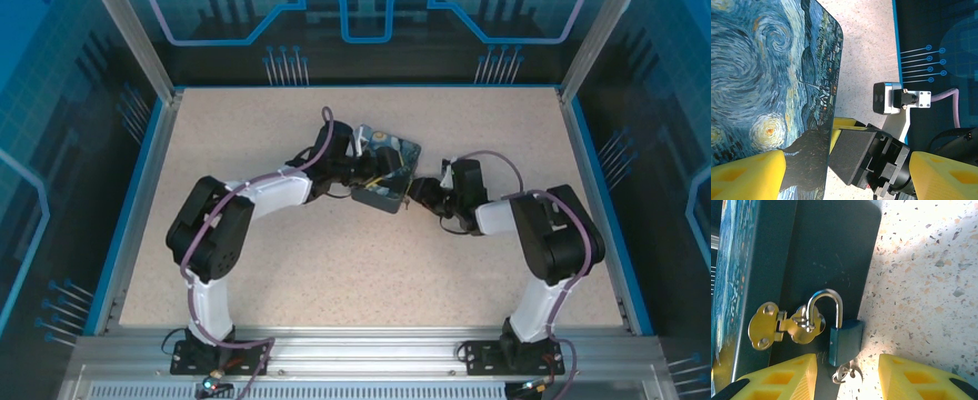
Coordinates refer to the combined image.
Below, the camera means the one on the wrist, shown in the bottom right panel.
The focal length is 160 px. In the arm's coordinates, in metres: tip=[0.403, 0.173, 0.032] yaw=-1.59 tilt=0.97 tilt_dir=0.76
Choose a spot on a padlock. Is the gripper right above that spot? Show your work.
Padlock: at (845, 341)
Spot straight below the gripper: (871, 357)
Gap right in the image ≈ -0.006 m
Gap up in the image ≈ 0.011 m
Image right, in the arm's axes = (cos(yaw), sin(yaw)) = (cos(-1.59), sin(-1.59)) = (-0.019, -1.000)
Image up, in the arm's axes = (-sin(yaw), cos(yaw)) = (1.000, -0.019)
Move = gap right × image right + gap up × image up = -0.006 × (-0.019, -1.000) + 0.011 × (1.000, -0.019) = (0.011, 0.006) m
Target = tip + move = (0.403, 0.173) + (0.011, 0.006) = (0.414, 0.179) m
Length of the move = √(0.011² + 0.006²) = 0.013 m
Lined up (within 0.02 m)? 0.013 < 0.02, so yes
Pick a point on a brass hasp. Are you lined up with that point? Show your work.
Brass hasp: at (786, 325)
Spot straight below the gripper: (871, 357)
Gap right in the image ≈ -0.008 m
Gap up in the image ≈ 0.021 m
Image right, in the arm's axes = (cos(yaw), sin(yaw)) = (cos(-1.59), sin(-1.59)) = (-0.019, -1.000)
Image up, in the arm's axes = (-sin(yaw), cos(yaw)) = (1.000, -0.019)
Move = gap right × image right + gap up × image up = -0.008 × (-0.019, -1.000) + 0.021 × (1.000, -0.019) = (0.021, 0.008) m
Target = tip + move = (0.403, 0.173) + (0.021, 0.008) = (0.424, 0.181) m
Length of the move = √(0.021² + 0.008²) = 0.022 m
Lined up (within 0.02 m)? 0.022 ≥ 0.02, so no
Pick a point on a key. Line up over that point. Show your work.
Key: at (845, 373)
Spot straight below the gripper: (871, 357)
Gap right in the image ≈ -0.024 m
Gap up in the image ≈ -0.013 m
Image right, in the arm's axes = (cos(yaw), sin(yaw)) = (cos(-1.59), sin(-1.59)) = (-0.019, -1.000)
Image up, in the arm's axes = (-sin(yaw), cos(yaw)) = (1.000, -0.019)
Move = gap right × image right + gap up × image up = -0.024 × (-0.019, -1.000) + (-0.013) × (1.000, -0.019) = (-0.013, 0.024) m
Target = tip + move = (0.403, 0.173) + (-0.013, 0.024) = (0.390, 0.197) m
Length of the move = √((-0.013)² + 0.024²) = 0.027 m
Already lined up (within 0.02 m)? 0.027 ≥ 0.02, so no
